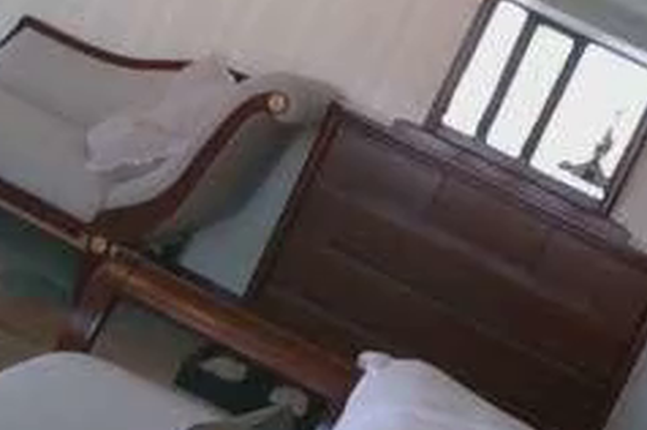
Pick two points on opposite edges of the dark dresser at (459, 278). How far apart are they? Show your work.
True size ≈ 113.0 cm
Opposite edges: (291, 197), (631, 361)
Apparent size = √((631 - 291)² + (361 - 197)²) = 377 px
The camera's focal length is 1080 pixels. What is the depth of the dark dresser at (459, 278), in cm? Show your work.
Distance = focal length · true size / apparent size = 1080 · 113.0 / 377 = 323.7 cm
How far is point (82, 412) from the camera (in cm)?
146.3
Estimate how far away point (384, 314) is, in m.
3.23
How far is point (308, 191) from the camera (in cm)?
321.9
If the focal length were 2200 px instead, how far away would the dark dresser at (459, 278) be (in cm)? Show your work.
Distance = focal length · true size / apparent size = 2200 · 113.0 / 377 = 659.4 cm
